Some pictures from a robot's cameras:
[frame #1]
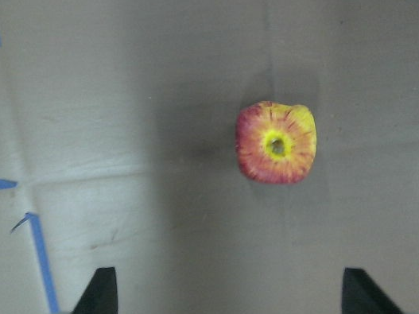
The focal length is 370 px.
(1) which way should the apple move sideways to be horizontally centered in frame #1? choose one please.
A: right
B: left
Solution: B
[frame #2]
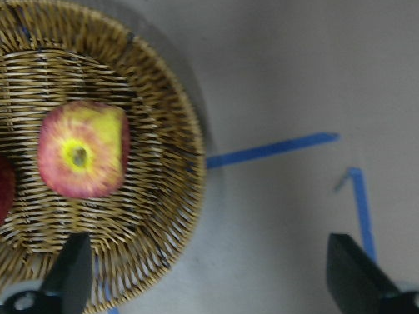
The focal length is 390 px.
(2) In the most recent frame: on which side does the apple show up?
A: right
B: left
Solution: B
